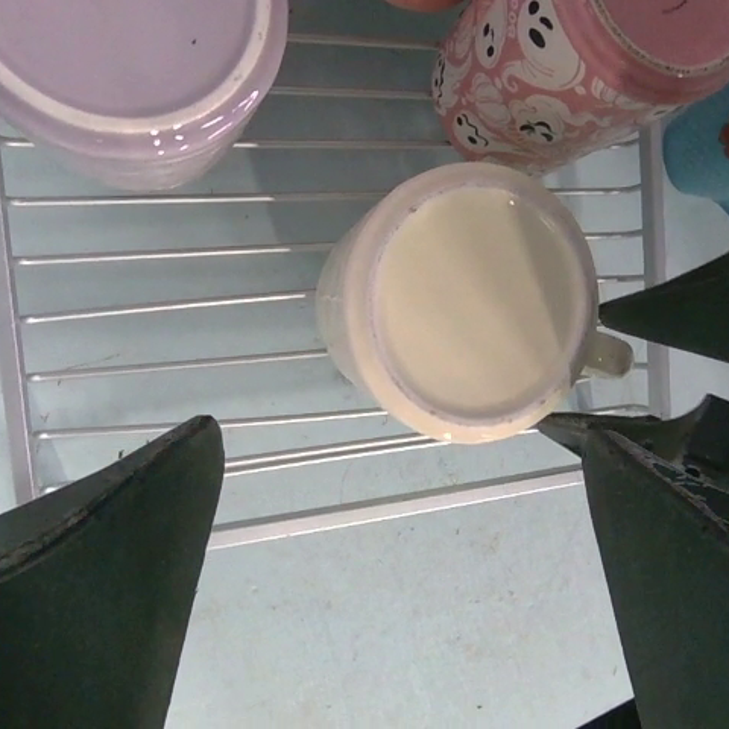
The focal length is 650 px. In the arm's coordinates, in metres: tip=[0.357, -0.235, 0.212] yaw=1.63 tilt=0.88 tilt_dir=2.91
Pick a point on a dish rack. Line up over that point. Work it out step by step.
Dish rack: pixel (154, 284)
Spot straight below the gripper: (277, 382)
Gap right in the picture ≈ -0.059 m
Gap up in the picture ≈ 0.050 m
Picture right, in the arm's axes = (cos(yaw), sin(yaw)) = (cos(1.63), sin(1.63)) = (-0.059, 0.998)
Picture up, in the arm's axes = (-sin(yaw), cos(yaw)) = (-0.998, -0.059)
Move = gap right × picture right + gap up × picture up = -0.059 × (-0.059, 0.998) + 0.050 × (-0.998, -0.059) = (-0.046, -0.062) m
Goal = tip + move = (0.357, -0.235) + (-0.046, -0.062) = (0.311, -0.297) m
Length of the move = √((-0.046)² + (-0.062)²) = 0.077 m
Already lined up (within 0.02 m)? 0.077 ≥ 0.02, so no
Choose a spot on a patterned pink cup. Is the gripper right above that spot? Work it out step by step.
Patterned pink cup: pixel (561, 72)
Spot straight below the gripper: (277, 382)
Gap right in the picture ≈ 0.080 m
Gap up in the picture ≈ 0.115 m
Picture right, in the arm's axes = (cos(yaw), sin(yaw)) = (cos(1.63), sin(1.63)) = (-0.059, 0.998)
Picture up, in the arm's axes = (-sin(yaw), cos(yaw)) = (-0.998, -0.059)
Move = gap right × picture right + gap up × picture up = 0.080 × (-0.059, 0.998) + 0.115 × (-0.998, -0.059) = (-0.119, 0.073) m
Goal = tip + move = (0.357, -0.235) + (-0.119, 0.073) = (0.238, -0.162) m
Length of the move = √((-0.119)² + 0.073²) = 0.140 m
Lined up (within 0.02 m)? 0.140 ≥ 0.02, so no
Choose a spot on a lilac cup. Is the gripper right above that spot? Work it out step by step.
Lilac cup: pixel (126, 79)
Spot straight below the gripper: (277, 382)
Gap right in the picture ≈ -0.060 m
Gap up in the picture ≈ 0.101 m
Picture right, in the arm's axes = (cos(yaw), sin(yaw)) = (cos(1.63), sin(1.63)) = (-0.059, 0.998)
Picture up, in the arm's axes = (-sin(yaw), cos(yaw)) = (-0.998, -0.059)
Move = gap right × picture right + gap up × picture up = -0.060 × (-0.059, 0.998) + 0.101 × (-0.998, -0.059) = (-0.097, -0.066) m
Goal = tip + move = (0.357, -0.235) + (-0.097, -0.066) = (0.260, -0.301) m
Length of the move = √((-0.097)² + (-0.066)²) = 0.117 m
Lined up (within 0.02 m)? 0.117 ≥ 0.02, so no
